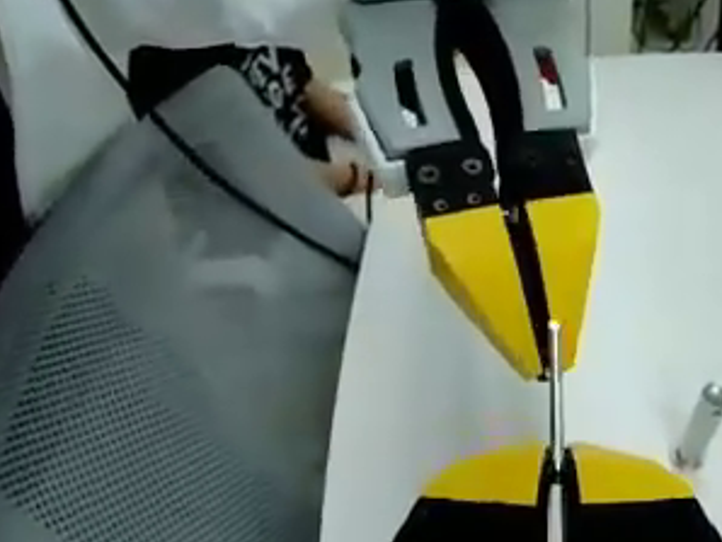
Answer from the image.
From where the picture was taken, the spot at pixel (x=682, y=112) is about 0.395 m away.
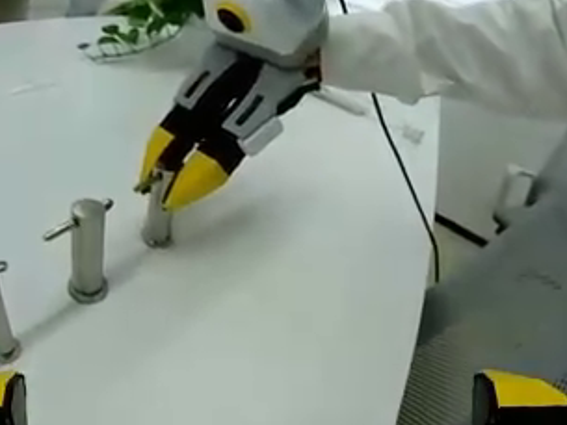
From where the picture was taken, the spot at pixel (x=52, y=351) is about 0.182 m away.
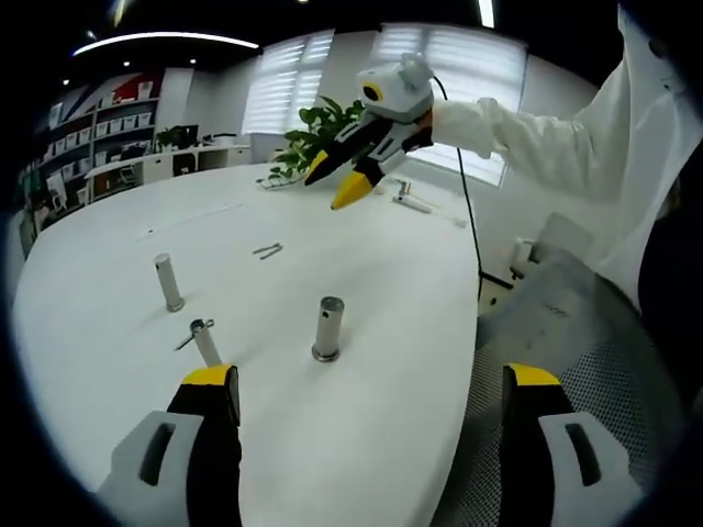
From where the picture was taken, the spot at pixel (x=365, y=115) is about 0.254 m away.
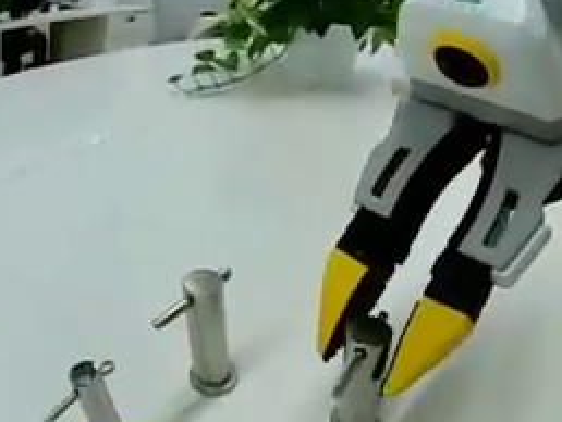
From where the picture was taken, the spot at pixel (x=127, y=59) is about 1.052 m away.
